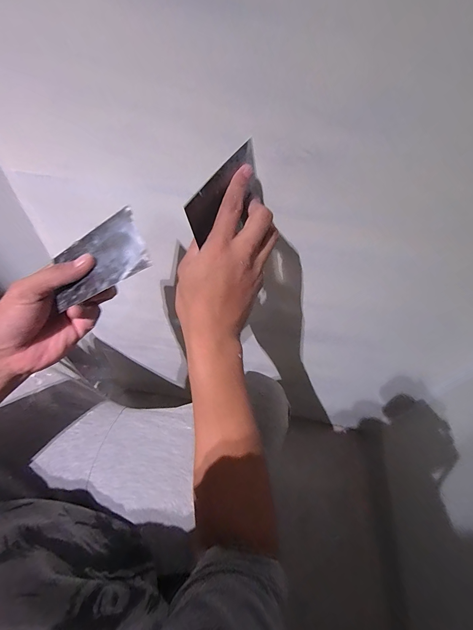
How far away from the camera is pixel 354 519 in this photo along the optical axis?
0.76 m

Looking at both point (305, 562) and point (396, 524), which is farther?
point (305, 562)

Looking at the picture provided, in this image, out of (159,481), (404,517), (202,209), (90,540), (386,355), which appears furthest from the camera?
(404,517)

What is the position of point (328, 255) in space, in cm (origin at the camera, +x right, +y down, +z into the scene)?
(13.4, -8.6, 44.7)

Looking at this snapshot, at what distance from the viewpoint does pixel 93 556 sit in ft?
1.12

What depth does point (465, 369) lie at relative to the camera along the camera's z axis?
552 mm

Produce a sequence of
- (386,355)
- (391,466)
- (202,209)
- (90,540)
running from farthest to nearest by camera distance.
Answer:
(391,466)
(386,355)
(90,540)
(202,209)

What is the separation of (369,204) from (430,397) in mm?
469

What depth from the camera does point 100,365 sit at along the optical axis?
0.96m

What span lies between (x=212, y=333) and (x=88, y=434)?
0.27 metres

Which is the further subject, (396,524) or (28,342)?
(396,524)

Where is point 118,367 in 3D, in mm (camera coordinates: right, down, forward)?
(-367, 162, 953)

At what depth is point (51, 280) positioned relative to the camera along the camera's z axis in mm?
282

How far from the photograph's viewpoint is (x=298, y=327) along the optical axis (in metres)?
0.55

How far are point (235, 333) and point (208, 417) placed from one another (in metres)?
0.09

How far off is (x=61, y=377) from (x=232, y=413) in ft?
1.03

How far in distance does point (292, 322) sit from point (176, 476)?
30.2 cm

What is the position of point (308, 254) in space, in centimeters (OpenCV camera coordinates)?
(10.4, -8.6, 44.0)

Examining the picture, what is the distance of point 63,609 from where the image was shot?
0.27 metres

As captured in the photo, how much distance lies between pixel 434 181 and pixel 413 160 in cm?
4.5

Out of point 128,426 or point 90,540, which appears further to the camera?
point 128,426

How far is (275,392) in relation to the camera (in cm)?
46.5

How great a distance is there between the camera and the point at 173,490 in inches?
16.32
